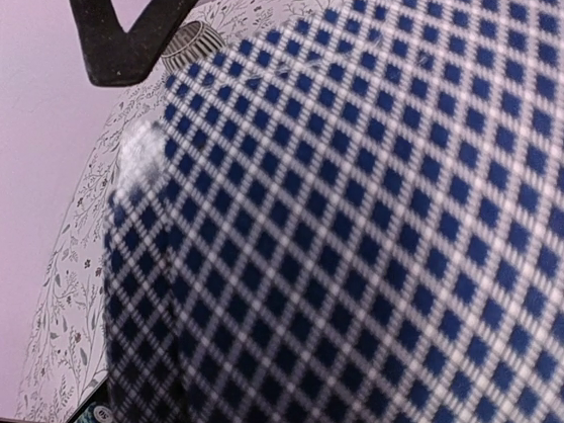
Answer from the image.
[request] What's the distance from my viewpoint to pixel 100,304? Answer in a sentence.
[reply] The distance between the lens and pixel 100,304 is 16.8 in.
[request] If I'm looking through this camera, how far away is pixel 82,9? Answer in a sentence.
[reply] The depth of pixel 82,9 is 2.6 in.
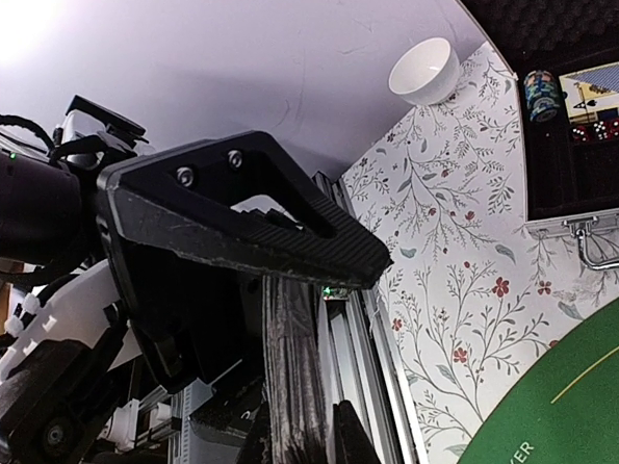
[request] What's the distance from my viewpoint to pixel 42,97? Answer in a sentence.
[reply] The distance between the lens and pixel 42,97 is 19.5 in.
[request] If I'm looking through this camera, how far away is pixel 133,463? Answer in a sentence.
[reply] The depth of pixel 133,463 is 31.5 in.
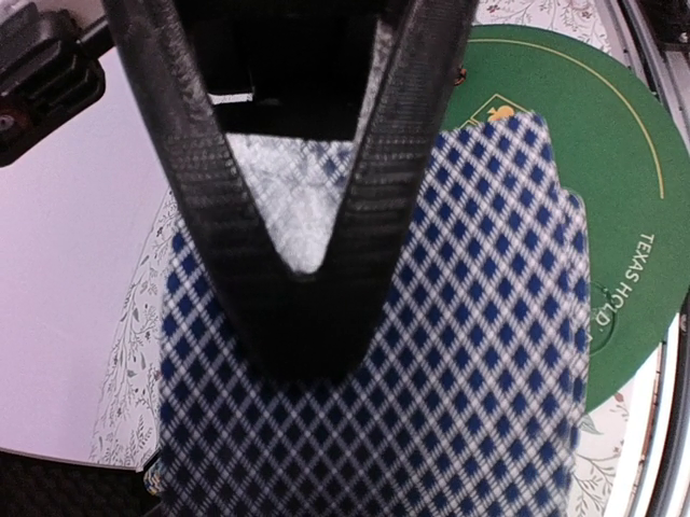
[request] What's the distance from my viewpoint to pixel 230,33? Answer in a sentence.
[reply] The distance between the lens and pixel 230,33 is 3.1 in.
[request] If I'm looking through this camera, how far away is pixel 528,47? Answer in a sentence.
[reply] The depth of pixel 528,47 is 13.3 in.
